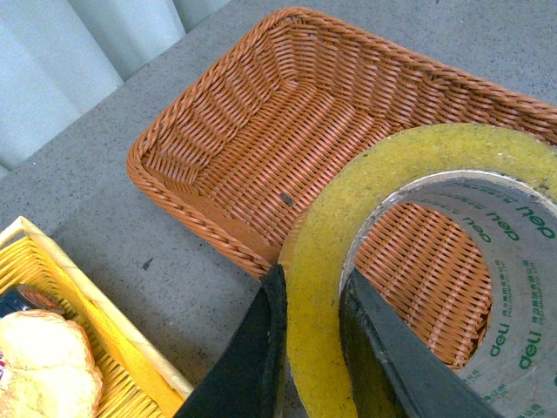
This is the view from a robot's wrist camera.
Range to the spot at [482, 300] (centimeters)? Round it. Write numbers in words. Twenty-six centimetres.
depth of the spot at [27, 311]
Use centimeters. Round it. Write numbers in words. Twenty-four centimetres.
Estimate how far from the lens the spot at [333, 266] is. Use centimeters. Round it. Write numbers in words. Nine centimetres.
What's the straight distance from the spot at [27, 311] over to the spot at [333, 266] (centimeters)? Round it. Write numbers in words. Twenty-four centimetres.
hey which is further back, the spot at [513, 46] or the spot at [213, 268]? The spot at [513, 46].
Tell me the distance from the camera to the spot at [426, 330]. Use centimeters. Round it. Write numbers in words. Twenty-five centimetres.
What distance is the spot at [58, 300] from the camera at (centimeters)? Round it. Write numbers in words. Twenty-nine centimetres.
